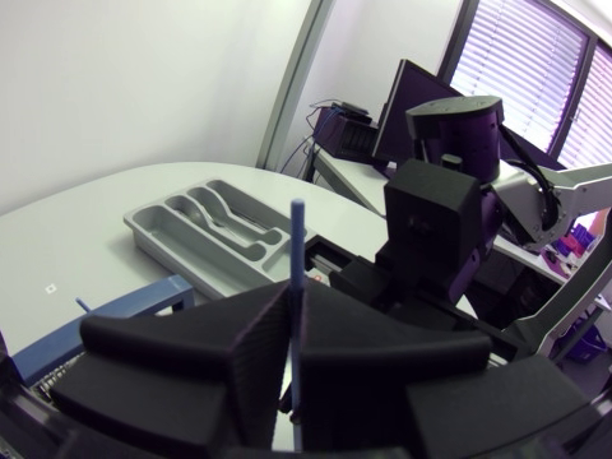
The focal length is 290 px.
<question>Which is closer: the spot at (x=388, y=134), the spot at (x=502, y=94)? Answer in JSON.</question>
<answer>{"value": "spot at (x=388, y=134)"}</answer>
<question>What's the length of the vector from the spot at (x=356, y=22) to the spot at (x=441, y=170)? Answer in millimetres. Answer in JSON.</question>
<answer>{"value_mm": 2069}</answer>
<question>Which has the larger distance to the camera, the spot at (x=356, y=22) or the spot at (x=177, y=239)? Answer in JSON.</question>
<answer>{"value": "spot at (x=356, y=22)"}</answer>
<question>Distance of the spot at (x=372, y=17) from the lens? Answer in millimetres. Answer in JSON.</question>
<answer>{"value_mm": 1660}</answer>
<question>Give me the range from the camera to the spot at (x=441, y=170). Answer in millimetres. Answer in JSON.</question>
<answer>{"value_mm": 128}</answer>
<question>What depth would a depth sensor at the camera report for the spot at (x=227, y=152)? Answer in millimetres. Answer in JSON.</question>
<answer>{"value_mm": 1118}</answer>
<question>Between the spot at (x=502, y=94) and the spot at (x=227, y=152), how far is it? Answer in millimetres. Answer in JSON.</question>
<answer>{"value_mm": 2150}</answer>
